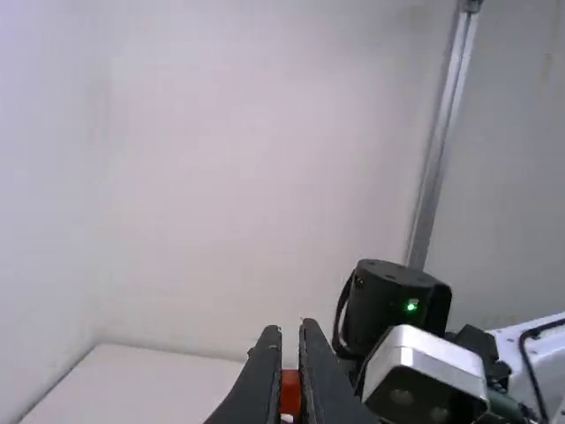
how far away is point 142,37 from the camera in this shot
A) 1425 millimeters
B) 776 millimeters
B) 776 millimeters
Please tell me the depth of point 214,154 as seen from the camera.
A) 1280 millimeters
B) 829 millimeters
B) 829 millimeters
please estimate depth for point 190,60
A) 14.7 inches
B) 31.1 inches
B) 31.1 inches
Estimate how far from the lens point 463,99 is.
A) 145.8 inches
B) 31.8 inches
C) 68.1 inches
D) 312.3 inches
B) 31.8 inches
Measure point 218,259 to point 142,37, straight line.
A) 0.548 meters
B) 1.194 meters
A) 0.548 meters
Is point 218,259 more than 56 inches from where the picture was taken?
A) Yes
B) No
B) No
